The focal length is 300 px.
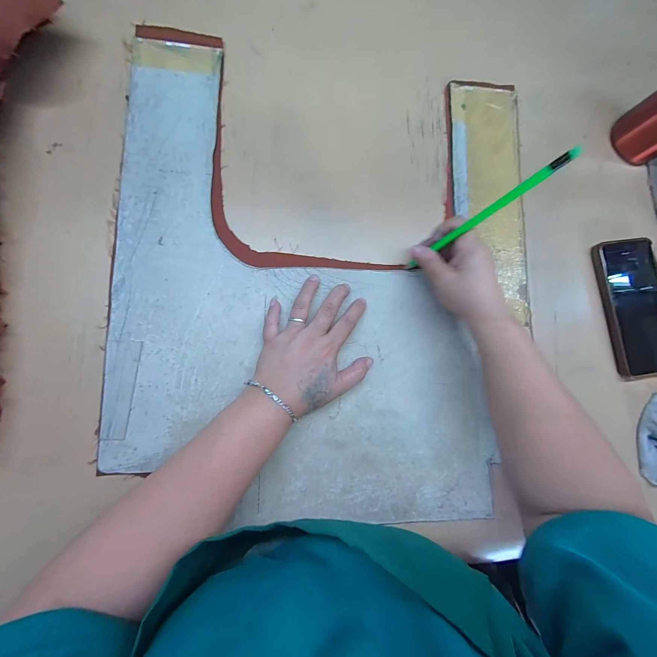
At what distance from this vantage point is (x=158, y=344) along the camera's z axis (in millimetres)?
300

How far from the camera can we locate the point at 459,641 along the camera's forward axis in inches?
5.97

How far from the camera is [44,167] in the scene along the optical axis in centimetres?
30.2

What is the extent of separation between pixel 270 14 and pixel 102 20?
0.611 ft

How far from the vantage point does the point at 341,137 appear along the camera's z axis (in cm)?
35.0

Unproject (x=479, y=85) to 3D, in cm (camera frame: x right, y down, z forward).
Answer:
(19.4, -31.2, 37.8)

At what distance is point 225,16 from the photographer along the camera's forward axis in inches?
13.82

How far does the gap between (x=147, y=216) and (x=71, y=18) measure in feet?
0.780

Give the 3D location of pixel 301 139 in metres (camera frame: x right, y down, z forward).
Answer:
(-0.032, -0.219, 0.342)

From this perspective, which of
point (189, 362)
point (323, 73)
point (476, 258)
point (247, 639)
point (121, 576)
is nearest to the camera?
point (247, 639)

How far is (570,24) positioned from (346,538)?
27.48 inches

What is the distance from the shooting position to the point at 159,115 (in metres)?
0.325

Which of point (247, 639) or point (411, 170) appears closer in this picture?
point (247, 639)

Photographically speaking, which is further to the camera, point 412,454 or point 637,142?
point 637,142

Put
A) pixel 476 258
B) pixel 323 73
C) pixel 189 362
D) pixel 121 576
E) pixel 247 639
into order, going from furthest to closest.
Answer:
pixel 323 73
pixel 189 362
pixel 476 258
pixel 121 576
pixel 247 639

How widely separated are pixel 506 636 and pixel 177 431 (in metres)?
0.289

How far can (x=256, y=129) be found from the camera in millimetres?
335

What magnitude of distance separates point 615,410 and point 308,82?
546 millimetres

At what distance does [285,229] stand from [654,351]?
0.478 m

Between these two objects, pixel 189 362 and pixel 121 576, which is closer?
pixel 121 576

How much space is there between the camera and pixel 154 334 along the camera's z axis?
300 millimetres

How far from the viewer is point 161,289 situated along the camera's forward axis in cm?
30.8

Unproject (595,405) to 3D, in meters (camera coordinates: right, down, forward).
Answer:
(0.325, 0.094, 0.359)
